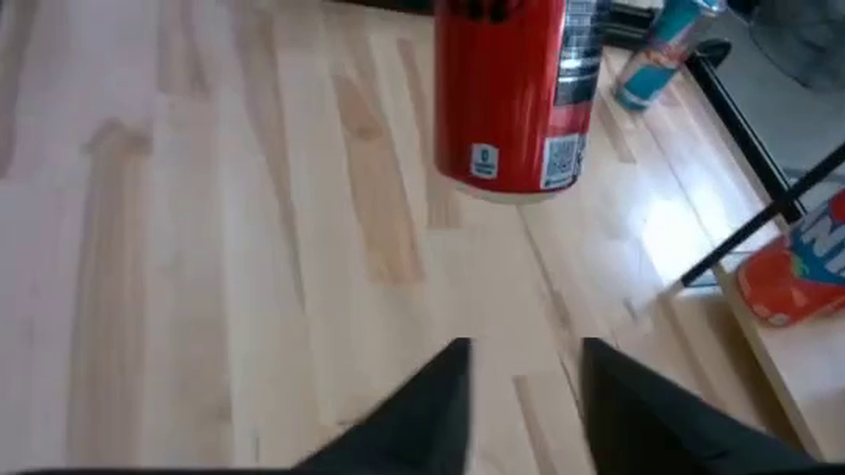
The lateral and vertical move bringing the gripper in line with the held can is 4 millimeters left and 53 millimeters up.
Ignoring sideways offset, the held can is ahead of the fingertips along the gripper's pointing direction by 97 millimeters.
